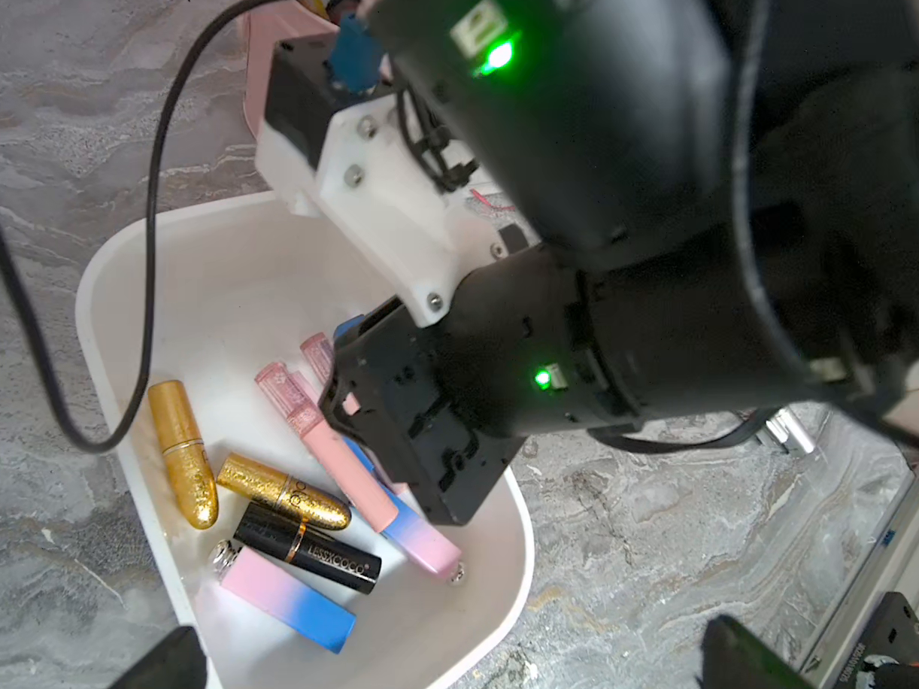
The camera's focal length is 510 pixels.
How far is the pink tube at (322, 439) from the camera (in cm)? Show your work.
Physical size ≈ 11.3 cm
Edge pixels: (265, 368), (389, 524)
Size in the image = √((389 − 265)² + (524 − 368)²) = 199 px
Distance = focal length × physical size / size in the image = 510 × 11.3 / 199 = 29.0 cm
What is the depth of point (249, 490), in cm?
26.6
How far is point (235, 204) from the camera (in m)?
0.26
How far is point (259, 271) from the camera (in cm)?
31.6
